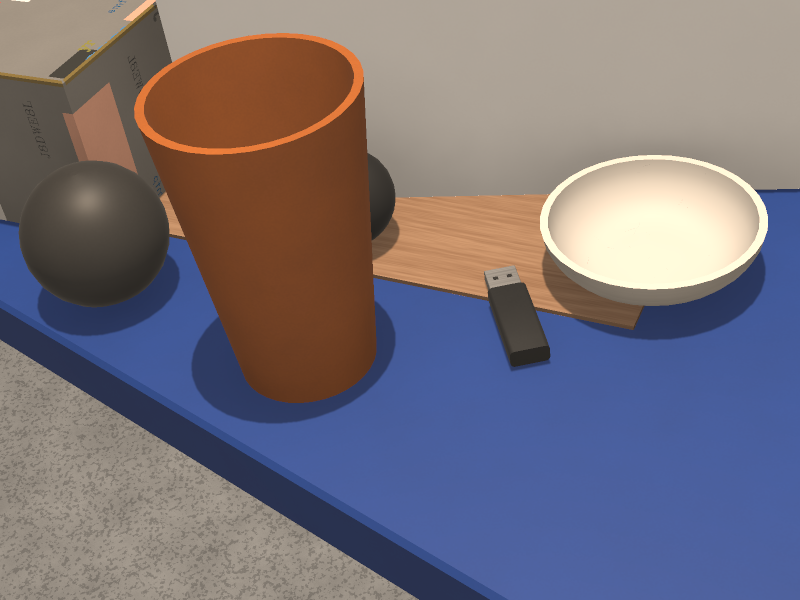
Can you measure the bowl located at <653, 229> to the ball located at <94, 233>? In mm, please.
211

So is the cup located at <273, 202> further from the camera than 200mm, would you say?
Yes

please estimate depth for the plug located at <516, 317>
In mm, please.
435

